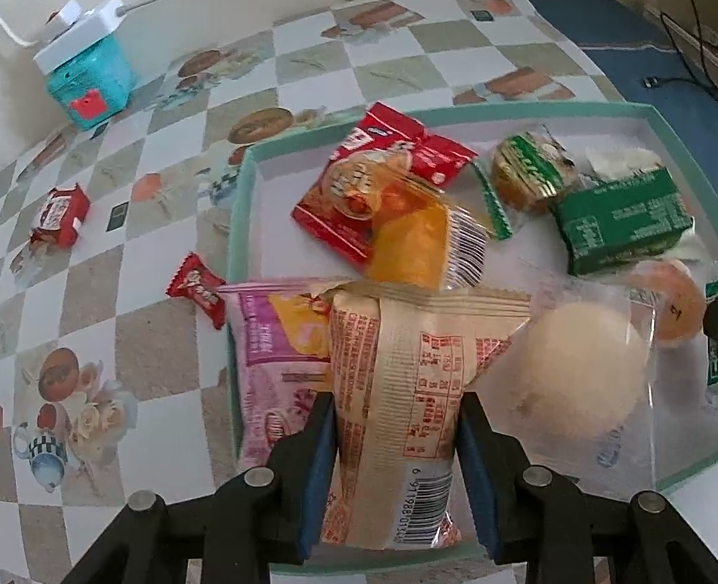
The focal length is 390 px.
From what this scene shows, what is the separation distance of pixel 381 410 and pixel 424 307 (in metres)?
0.031

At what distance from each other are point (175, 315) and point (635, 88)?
1.349 feet

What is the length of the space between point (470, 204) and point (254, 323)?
130 mm

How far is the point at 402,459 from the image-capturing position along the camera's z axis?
0.100 metres

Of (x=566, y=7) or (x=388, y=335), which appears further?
(x=566, y=7)

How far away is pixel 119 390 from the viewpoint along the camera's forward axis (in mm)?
204

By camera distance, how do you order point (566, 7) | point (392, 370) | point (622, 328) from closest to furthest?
1. point (392, 370)
2. point (622, 328)
3. point (566, 7)

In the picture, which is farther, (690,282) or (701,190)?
(701,190)

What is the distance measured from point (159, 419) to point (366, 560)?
0.442 ft

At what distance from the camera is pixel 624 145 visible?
22.3 centimetres

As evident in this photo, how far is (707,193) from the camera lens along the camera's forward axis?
0.173 metres

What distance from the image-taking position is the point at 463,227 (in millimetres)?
157

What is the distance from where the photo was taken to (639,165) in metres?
0.198

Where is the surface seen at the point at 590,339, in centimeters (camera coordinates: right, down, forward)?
(8.6, 1.8, 12.8)

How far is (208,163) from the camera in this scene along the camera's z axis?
272 millimetres

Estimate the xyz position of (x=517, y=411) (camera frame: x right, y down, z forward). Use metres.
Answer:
(0.062, 0.048, 0.142)

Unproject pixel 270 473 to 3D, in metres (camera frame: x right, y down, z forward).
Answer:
(-0.020, 0.040, 0.079)

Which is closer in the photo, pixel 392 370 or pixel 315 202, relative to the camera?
pixel 392 370

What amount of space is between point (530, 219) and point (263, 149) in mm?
164

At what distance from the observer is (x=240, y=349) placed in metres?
0.155

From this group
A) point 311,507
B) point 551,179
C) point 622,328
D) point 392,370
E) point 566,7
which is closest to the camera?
point 311,507

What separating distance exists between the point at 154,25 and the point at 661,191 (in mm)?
502

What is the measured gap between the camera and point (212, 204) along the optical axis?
25.3 cm
